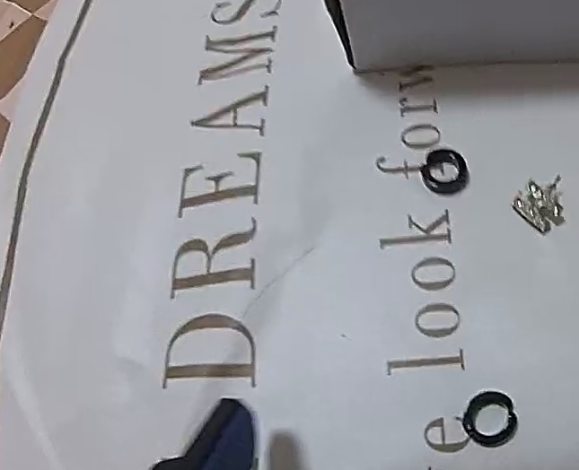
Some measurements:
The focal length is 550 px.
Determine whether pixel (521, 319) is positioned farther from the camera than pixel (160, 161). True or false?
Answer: false
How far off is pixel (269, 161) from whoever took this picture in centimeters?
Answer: 16.8 centimetres
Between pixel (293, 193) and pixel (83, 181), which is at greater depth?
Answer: pixel (83, 181)
